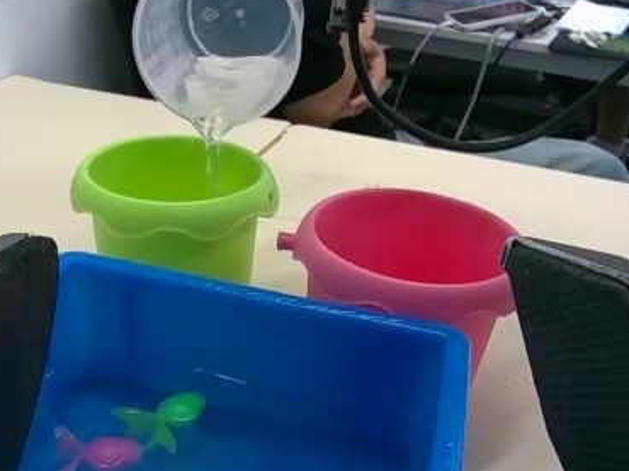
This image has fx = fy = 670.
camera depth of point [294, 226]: 46.6 cm.
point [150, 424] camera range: 28.5 cm.
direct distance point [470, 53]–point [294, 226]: 76.3 cm.
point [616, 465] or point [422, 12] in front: Point [616, 465].
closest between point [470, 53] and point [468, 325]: Point [468, 325].
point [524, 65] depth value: 109.8 cm.
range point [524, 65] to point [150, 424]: 97.0 cm.
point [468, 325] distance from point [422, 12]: 101.4 cm.
